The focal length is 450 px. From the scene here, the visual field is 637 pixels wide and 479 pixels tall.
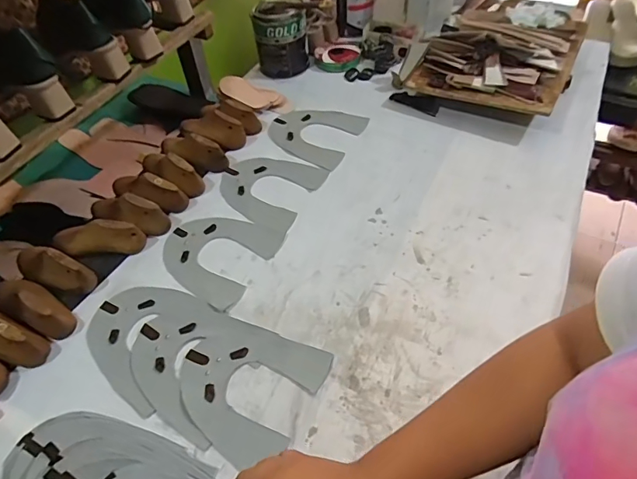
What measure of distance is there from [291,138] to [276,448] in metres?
0.53

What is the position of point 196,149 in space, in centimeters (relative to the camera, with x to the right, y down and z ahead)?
(-20.7, -15.2, 75.7)

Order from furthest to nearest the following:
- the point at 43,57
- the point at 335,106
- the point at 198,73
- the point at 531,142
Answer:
the point at 198,73 → the point at 335,106 → the point at 531,142 → the point at 43,57

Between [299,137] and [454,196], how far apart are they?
0.985 feet

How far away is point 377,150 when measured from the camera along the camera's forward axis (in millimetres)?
793

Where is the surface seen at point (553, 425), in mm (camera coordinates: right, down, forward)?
(121, 95, 229)

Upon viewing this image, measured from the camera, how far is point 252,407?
0.51m

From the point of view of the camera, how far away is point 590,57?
3.072ft

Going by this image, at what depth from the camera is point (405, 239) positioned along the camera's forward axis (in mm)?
659

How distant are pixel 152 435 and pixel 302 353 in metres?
0.19

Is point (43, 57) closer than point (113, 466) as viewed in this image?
No

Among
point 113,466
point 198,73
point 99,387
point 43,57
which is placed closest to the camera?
point 113,466

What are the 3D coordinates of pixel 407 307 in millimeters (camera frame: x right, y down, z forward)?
(116, 89, 582)

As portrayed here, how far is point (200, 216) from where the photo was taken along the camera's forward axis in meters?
0.71

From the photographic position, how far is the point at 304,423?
0.50 m

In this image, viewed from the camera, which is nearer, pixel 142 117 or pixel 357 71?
pixel 357 71

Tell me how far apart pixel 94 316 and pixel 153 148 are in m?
0.55

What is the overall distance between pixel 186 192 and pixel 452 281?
0.44 metres

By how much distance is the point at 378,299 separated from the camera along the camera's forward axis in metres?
0.59

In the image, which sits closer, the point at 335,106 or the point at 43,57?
the point at 43,57

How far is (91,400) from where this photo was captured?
0.52 meters

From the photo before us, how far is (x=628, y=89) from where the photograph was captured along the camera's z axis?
3.506 ft

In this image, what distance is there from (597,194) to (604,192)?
2.2 cm
